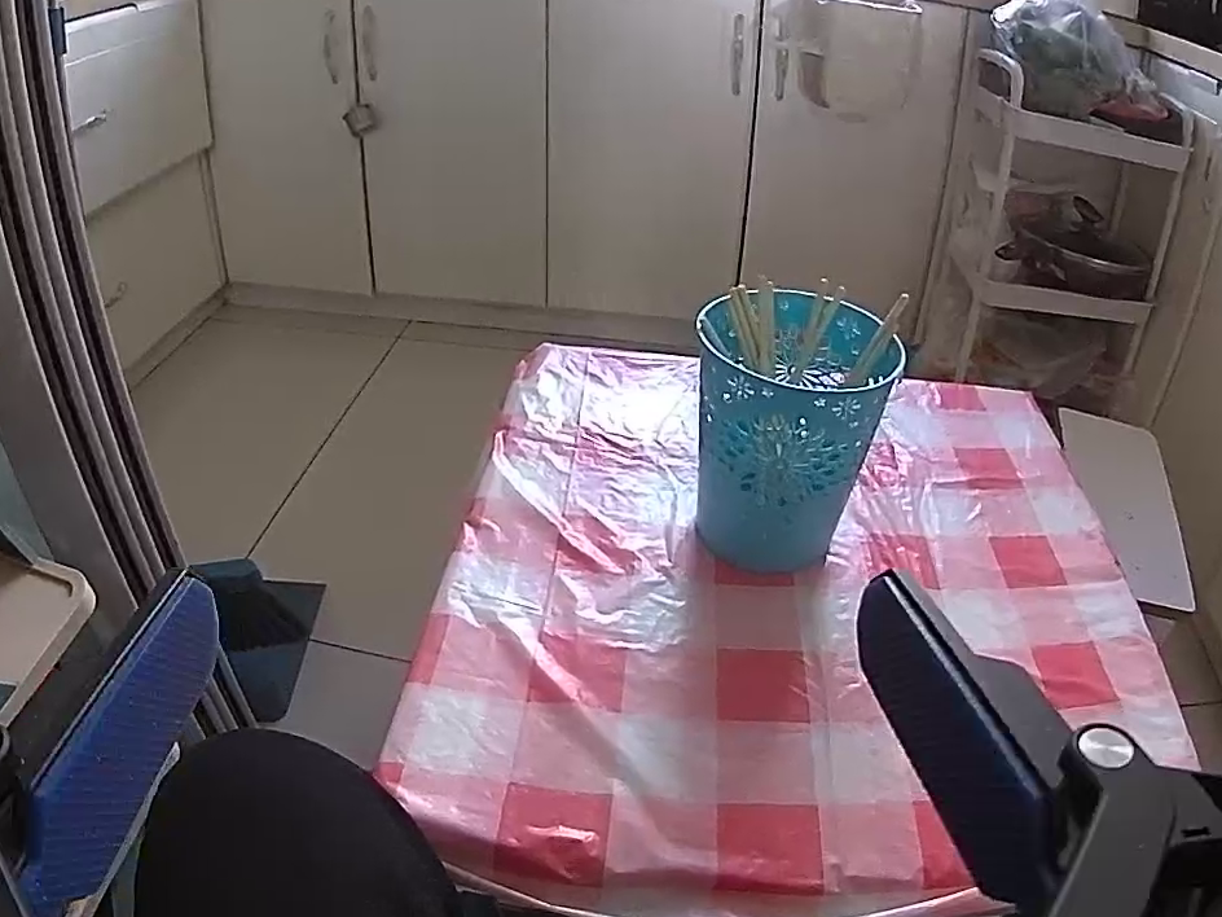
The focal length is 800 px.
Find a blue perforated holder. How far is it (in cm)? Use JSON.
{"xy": [794, 434], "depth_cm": 44.3}
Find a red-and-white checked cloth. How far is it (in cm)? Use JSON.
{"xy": [746, 703], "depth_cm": 42.0}
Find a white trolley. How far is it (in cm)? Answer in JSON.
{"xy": [1056, 237], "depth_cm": 109.4}
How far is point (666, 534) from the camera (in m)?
0.550
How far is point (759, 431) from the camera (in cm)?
45.5
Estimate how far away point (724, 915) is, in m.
0.309
